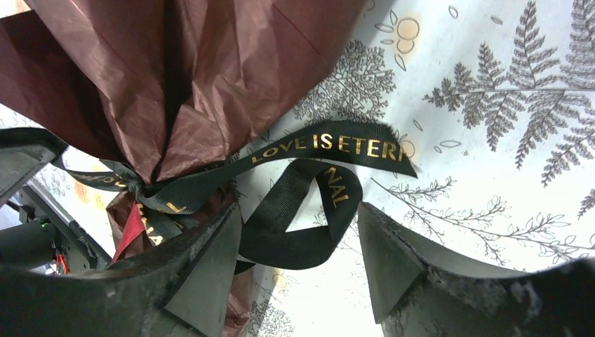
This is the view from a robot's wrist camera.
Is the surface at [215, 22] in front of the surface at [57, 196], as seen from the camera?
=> yes
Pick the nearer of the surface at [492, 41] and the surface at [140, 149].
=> the surface at [492, 41]
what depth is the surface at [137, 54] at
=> about 14.0 centimeters
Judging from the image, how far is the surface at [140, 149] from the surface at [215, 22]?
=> about 7.7 centimeters
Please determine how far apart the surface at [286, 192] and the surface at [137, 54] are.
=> about 10.8 centimeters
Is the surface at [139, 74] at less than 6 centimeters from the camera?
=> no
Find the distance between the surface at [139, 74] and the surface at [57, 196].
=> about 38.3 centimeters
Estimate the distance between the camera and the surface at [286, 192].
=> about 19.0 centimeters
